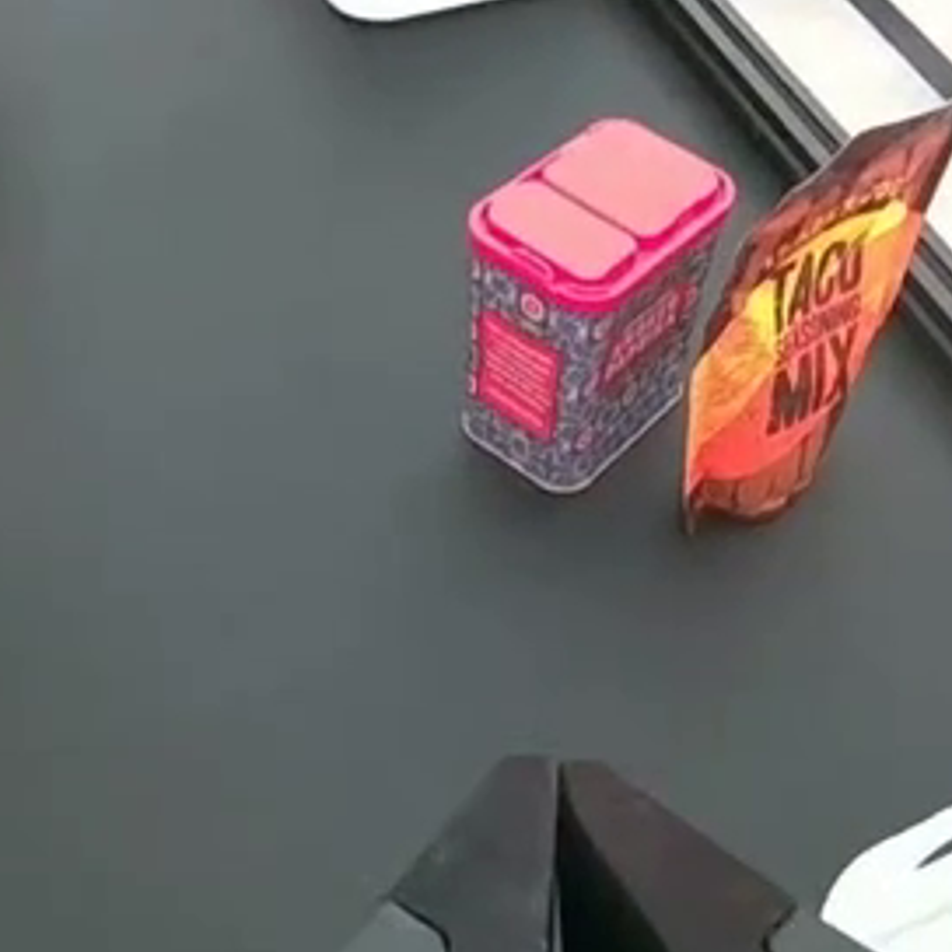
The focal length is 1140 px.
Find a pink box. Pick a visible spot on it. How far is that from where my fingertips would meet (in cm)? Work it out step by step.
Where the fingertips would meet: at (560, 801), depth ≈ 10.9 cm
Pink box: at (596, 232), depth ≈ 28.7 cm
Forward = object depth - fingertip depth = 28.7 - 10.9 = 17.8 cm
Right of the fingertips ≈ 2.7 cm
Down from the fingertips ≈ -11.4 cm
Total distance = sqrt(forward^2 + right^2 + down^2) = sqrt(17.8^2 + 2.7^2 + (-11.4)^2) = 21.3 cm
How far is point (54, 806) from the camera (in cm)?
29.1
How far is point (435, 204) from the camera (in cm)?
41.8
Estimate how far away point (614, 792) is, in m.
0.096
